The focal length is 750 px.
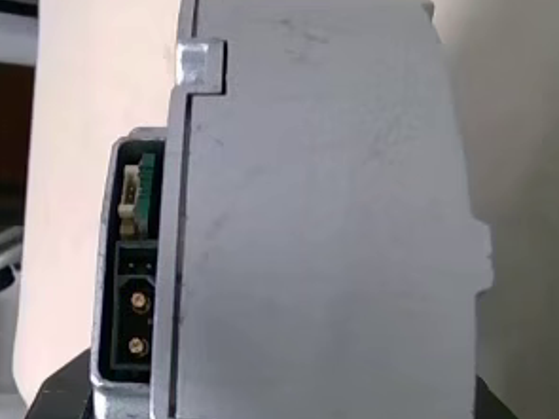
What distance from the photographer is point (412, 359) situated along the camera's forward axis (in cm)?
6.5

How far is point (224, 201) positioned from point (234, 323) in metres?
0.011

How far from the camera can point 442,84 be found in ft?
0.248

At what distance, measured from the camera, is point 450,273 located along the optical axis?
67 millimetres

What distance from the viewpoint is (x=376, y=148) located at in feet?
0.234

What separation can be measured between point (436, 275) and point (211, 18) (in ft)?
0.119

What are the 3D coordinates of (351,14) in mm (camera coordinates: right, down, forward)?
(7, -21, 83)

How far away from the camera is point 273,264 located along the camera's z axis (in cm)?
6.6

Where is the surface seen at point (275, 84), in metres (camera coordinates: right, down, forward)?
(-0.001, -0.012, 0.075)

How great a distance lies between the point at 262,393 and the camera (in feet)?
0.208

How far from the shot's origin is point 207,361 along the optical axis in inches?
2.50

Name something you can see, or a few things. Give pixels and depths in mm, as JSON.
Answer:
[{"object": "motor housing", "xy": [321, 353], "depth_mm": 65}]

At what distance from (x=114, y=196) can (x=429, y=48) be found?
0.118 ft

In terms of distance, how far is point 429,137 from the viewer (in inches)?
2.84
